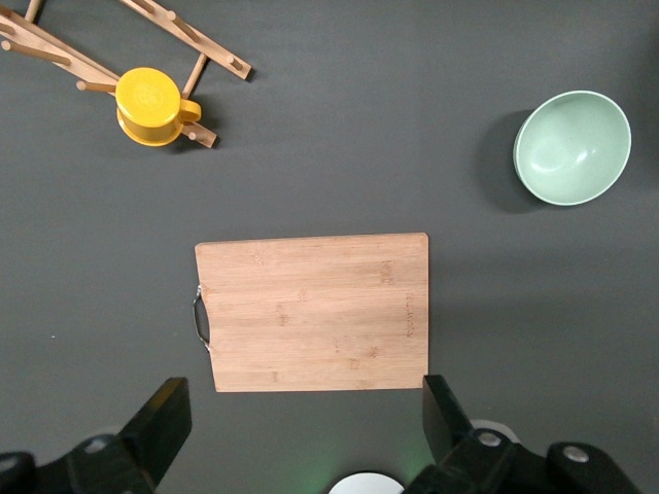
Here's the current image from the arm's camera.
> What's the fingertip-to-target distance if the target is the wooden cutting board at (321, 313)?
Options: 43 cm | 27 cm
43 cm
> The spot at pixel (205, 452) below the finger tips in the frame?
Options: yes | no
yes
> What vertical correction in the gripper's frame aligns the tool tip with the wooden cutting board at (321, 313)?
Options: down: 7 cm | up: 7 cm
down: 7 cm
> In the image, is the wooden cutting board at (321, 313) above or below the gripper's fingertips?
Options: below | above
above
